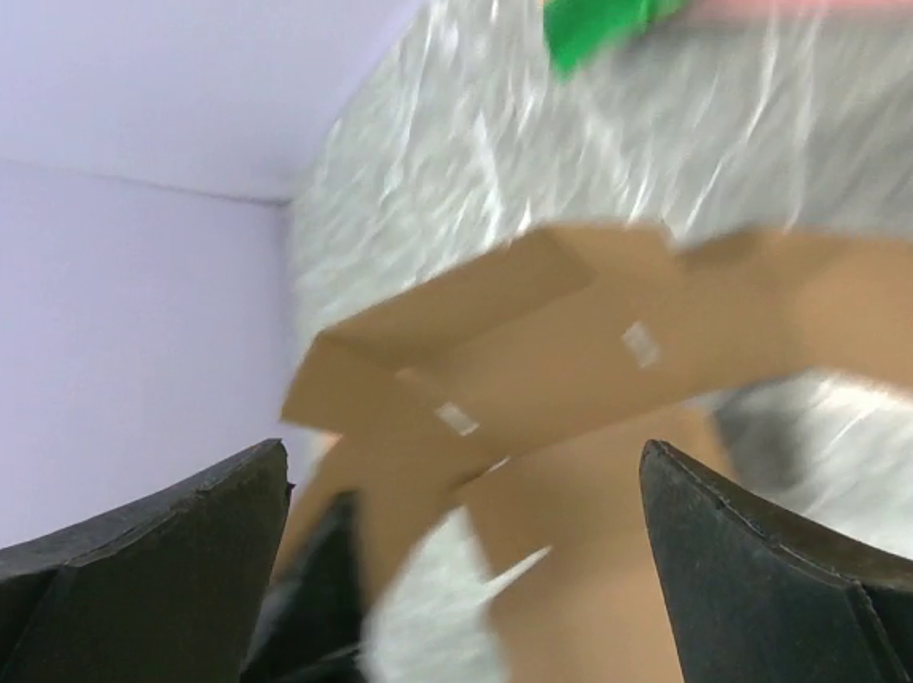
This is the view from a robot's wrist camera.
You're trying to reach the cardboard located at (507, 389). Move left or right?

It's right for the cardboard located at (507, 389).

